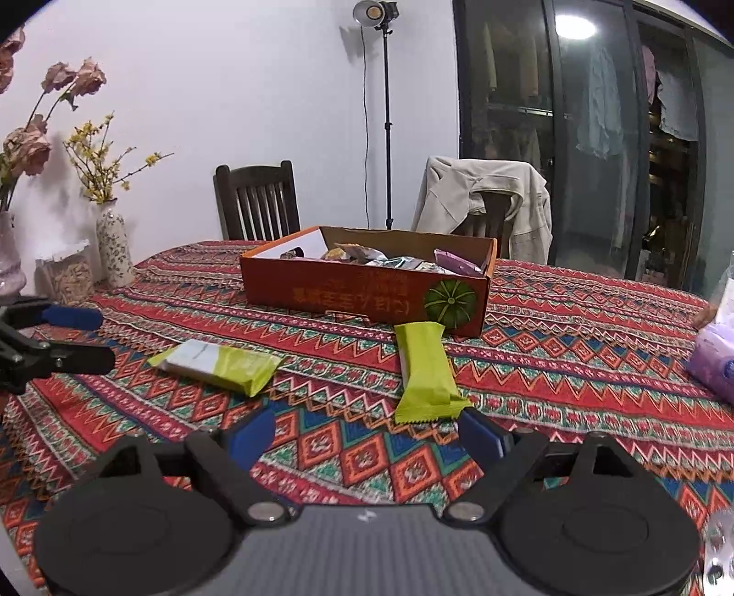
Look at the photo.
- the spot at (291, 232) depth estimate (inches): 50.6
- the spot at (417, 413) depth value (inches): 9.7
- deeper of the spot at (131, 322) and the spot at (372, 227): spot at (372, 227)
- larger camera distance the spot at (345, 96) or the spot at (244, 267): spot at (345, 96)
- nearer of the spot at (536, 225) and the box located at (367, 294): box located at (367, 294)
